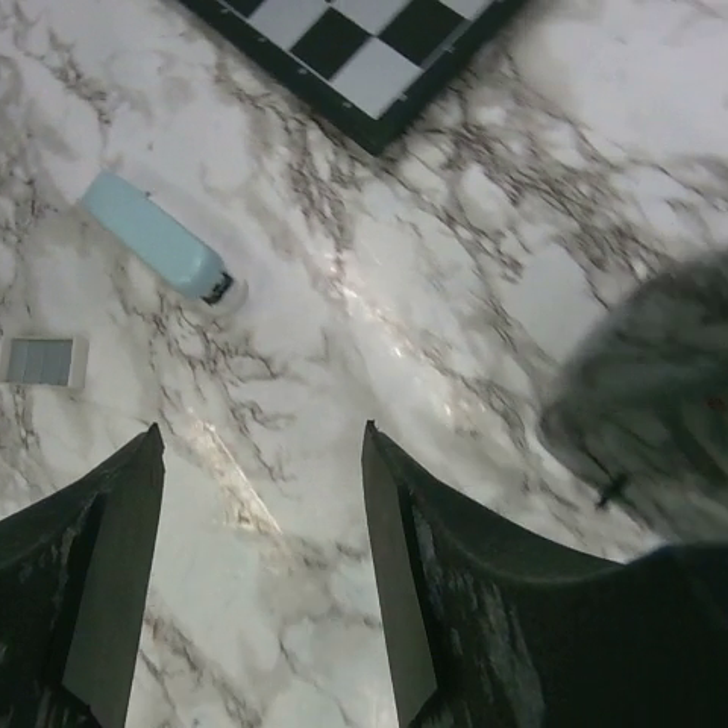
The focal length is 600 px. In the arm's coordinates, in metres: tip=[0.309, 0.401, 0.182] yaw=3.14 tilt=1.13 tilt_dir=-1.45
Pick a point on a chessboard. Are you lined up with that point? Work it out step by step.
Chessboard: at (367, 61)
Going straight down, the gripper lands at: (358, 480)
Error right in the picture ≈ 0.019 m
Error up in the picture ≈ 0.222 m
Picture right, in the arm's axes = (cos(yaw), sin(yaw)) = (cos(3.14), sin(3.14)) = (-1.000, 0.002)
Picture up, in the arm's axes = (-sin(yaw), cos(yaw)) = (-0.002, -1.000)
Move = error right × picture right + error up × picture up = 0.019 × (-1.000, 0.002) + 0.222 × (-0.002, -1.000) = (-0.019, -0.222) m
New position = tip + move = (0.309, 0.401) + (-0.019, -0.222) = (0.290, 0.179) m
Distance to move = √((-0.019)² + (-0.222)²) = 0.223 m
Lined up (within 0.02 m)? 0.223 ≥ 0.02, so no
